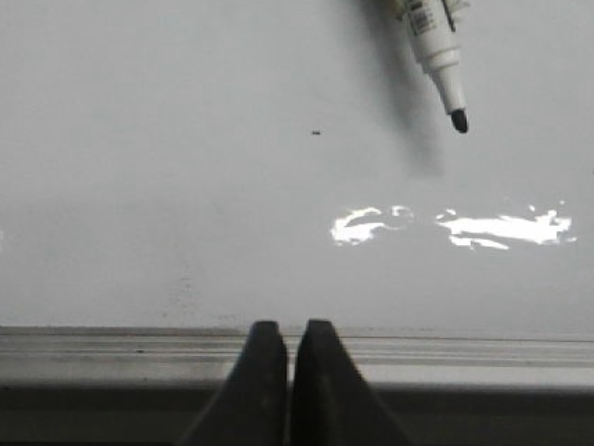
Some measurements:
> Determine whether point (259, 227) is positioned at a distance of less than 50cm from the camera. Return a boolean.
True
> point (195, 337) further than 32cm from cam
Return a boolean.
False
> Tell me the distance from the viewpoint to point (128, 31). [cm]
23.3cm.
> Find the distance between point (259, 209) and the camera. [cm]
23.4cm.
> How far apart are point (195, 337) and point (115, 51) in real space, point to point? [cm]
10.2cm.
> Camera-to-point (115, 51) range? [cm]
23.2cm.
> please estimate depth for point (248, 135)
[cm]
23.4cm.
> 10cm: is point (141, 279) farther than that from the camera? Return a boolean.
True
